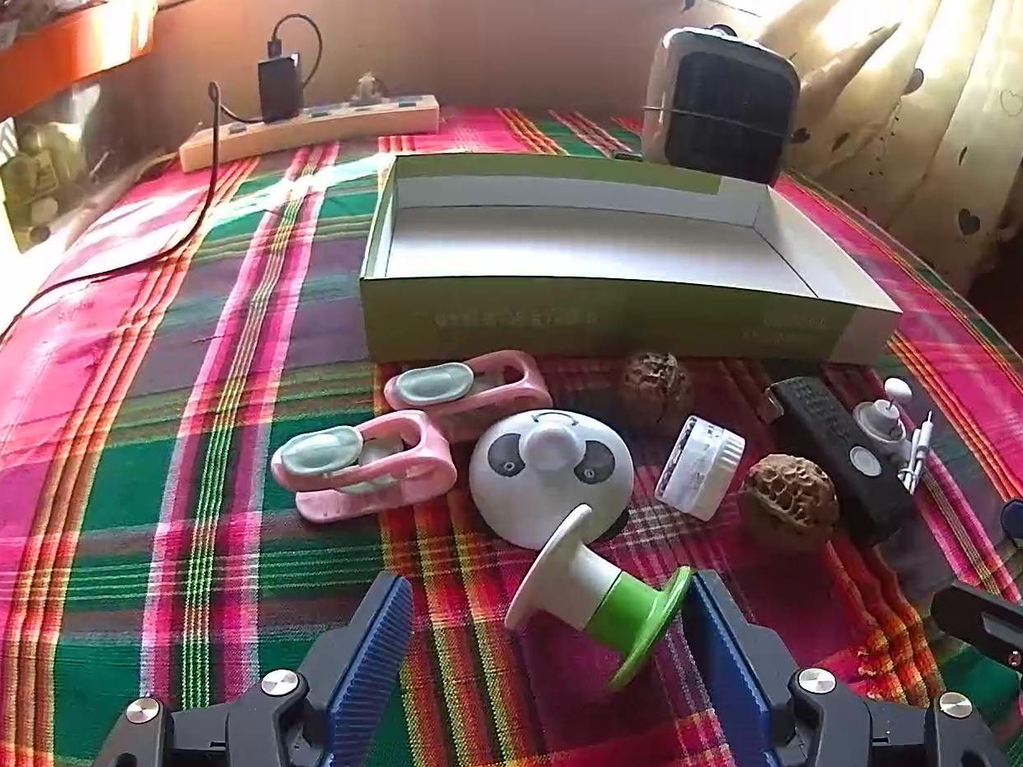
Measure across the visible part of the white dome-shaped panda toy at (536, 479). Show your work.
Real size ~ 4.4 cm
Edges: (471, 488), (633, 466)
Size in pixels = sqrt((633 - 471)**2 + (488 - 466)**2) = 163 px
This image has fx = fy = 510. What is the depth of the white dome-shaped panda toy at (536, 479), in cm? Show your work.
Distance = focal length * real size / size in pixels = 510 * 4.4 / 163 = 13.8 cm
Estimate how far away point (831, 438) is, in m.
0.150
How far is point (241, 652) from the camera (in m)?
0.106
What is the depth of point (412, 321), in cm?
16.5
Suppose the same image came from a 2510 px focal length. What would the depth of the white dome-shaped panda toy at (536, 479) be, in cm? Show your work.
Distance = focal length * real size / size in pixels = 2510 * 4.4 / 163 = 67.8 cm
